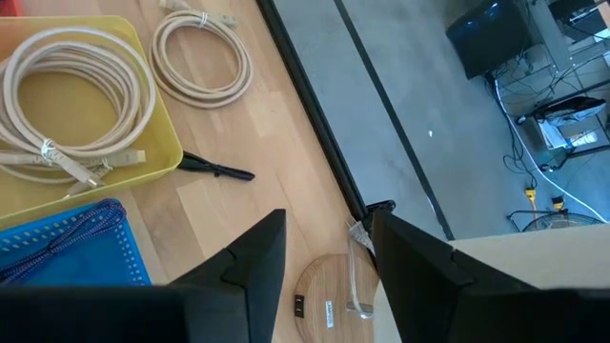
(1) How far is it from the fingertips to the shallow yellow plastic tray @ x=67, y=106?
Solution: ~38.1 cm
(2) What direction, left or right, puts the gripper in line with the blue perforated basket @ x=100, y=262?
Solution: left
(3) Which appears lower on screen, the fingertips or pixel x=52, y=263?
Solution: pixel x=52, y=263
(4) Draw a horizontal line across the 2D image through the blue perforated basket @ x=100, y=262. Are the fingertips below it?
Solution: no
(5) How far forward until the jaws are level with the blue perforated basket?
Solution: ~17.2 cm
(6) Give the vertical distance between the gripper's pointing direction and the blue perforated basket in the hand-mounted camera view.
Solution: down: 15.0 cm
